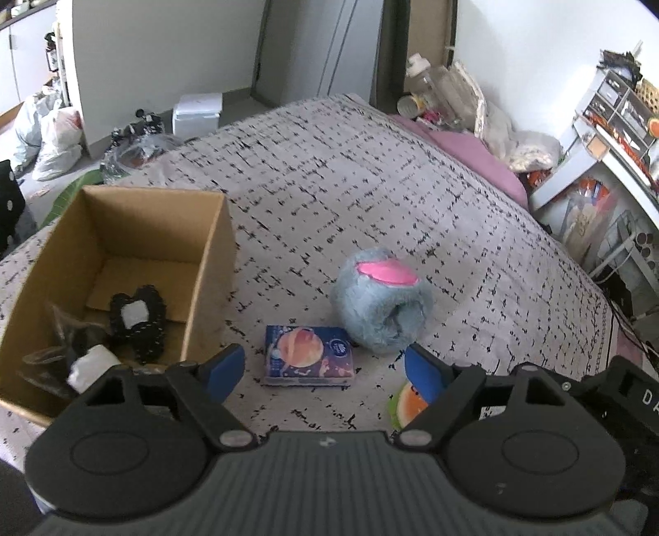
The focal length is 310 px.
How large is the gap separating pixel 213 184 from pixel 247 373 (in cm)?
23.8

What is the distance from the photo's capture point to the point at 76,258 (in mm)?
215

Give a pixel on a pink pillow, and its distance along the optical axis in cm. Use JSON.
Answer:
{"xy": [474, 153], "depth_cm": 57.2}

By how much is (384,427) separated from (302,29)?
4.782 feet

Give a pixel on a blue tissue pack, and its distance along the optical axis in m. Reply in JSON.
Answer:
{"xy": [310, 362], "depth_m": 0.236}

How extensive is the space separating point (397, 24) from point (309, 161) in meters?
0.478

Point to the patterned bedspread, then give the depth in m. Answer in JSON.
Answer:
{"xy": [371, 165], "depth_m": 0.449}

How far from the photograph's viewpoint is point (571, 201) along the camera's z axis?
0.676 m

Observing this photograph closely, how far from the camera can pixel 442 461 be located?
0.051m

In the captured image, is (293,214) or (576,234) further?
(576,234)

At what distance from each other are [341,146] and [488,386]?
45.0 cm

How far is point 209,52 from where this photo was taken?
104.3 centimetres

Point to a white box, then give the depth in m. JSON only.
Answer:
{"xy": [197, 114], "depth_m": 1.023}

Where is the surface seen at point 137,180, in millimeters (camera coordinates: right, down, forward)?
(-247, -125, 333)

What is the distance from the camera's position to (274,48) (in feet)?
3.844

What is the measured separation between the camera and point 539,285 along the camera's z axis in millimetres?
387

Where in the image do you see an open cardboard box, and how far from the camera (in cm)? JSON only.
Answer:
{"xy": [206, 264], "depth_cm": 18.9}

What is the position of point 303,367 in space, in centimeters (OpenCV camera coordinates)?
(-1.8, 7.2, 23.2)

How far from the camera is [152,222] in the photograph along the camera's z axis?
244 millimetres

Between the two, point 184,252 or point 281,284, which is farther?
point 281,284

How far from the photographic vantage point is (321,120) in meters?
0.493

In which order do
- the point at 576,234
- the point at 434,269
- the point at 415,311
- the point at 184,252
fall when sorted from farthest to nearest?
the point at 576,234, the point at 434,269, the point at 184,252, the point at 415,311
